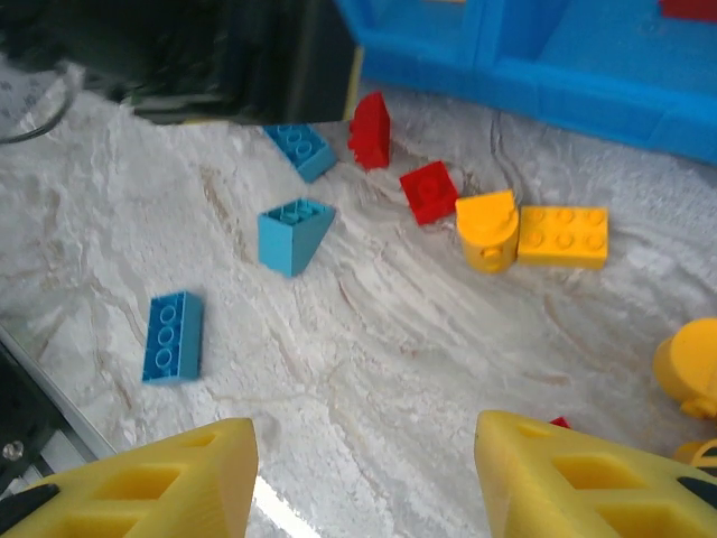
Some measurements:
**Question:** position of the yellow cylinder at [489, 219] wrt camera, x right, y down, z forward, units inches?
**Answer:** (2.8, -1.1, 9.5)

